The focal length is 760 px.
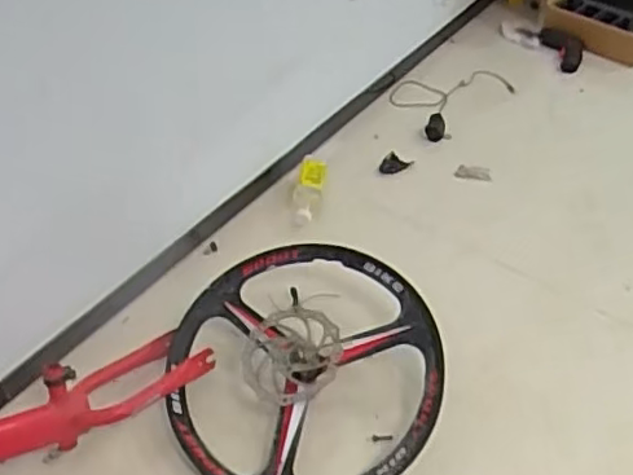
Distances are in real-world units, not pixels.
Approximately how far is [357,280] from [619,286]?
45.7cm

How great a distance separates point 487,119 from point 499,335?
644mm

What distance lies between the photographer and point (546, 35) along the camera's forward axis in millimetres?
1869

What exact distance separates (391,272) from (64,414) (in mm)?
532

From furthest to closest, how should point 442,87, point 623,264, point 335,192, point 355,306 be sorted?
point 442,87 > point 335,192 > point 623,264 > point 355,306

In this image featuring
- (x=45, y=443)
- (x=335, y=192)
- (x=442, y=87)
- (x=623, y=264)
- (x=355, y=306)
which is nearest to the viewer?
(x=45, y=443)

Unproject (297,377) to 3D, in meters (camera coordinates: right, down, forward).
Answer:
(-0.028, 0.202, 1.123)

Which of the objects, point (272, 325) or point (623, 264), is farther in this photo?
point (623, 264)

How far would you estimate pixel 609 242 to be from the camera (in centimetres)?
143.5

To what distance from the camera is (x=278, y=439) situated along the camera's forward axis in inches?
43.71

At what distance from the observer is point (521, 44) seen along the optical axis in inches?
74.04

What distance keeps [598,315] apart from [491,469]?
356 millimetres

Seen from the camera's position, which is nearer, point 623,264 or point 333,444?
point 333,444

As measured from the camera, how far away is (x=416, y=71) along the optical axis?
1816 millimetres

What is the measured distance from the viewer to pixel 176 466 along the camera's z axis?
1144mm

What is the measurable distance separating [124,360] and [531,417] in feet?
2.10

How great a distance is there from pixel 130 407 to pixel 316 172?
0.61 meters

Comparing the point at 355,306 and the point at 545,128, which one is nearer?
the point at 355,306

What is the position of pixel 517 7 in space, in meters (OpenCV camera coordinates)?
(0.548, -0.629, 2.058)

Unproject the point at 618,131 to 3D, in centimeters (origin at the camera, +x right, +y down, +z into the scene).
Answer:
(66.0, -23.3, 166.8)

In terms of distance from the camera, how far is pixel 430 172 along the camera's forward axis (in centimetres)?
161.4

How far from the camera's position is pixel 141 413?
1.15 m

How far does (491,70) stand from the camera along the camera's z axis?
1863 mm
